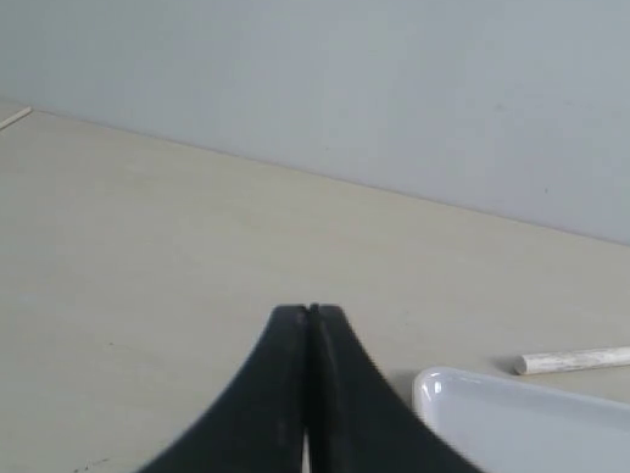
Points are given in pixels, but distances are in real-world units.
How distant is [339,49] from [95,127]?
300mm

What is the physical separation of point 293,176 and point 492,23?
0.264 m

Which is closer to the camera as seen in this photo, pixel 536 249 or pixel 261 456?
pixel 261 456

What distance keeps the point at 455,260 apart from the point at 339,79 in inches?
8.77

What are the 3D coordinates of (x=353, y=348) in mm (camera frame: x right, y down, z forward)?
(6, 18, 99)

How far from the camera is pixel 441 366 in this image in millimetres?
450

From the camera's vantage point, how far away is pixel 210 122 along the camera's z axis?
67.5 centimetres

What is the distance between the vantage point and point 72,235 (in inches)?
19.53

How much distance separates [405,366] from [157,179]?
0.319m

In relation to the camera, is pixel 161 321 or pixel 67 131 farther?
pixel 67 131

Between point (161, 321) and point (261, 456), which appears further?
point (161, 321)

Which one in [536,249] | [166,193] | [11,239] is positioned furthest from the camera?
[536,249]

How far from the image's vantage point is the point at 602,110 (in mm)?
614

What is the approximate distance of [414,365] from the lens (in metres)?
0.446

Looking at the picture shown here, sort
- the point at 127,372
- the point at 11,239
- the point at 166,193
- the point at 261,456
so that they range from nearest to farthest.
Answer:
1. the point at 261,456
2. the point at 127,372
3. the point at 11,239
4. the point at 166,193

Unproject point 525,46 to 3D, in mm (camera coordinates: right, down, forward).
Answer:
(209, -188, 588)

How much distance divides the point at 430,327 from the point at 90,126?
0.455 meters

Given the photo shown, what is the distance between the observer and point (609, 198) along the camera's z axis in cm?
66.6

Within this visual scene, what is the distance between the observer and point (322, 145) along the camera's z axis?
67.3 centimetres

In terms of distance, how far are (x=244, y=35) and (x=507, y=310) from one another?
374mm

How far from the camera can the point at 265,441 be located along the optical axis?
0.239 feet

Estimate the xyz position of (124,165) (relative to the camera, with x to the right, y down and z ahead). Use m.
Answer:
(-0.199, -0.075, 0.624)

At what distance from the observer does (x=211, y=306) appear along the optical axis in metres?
0.453
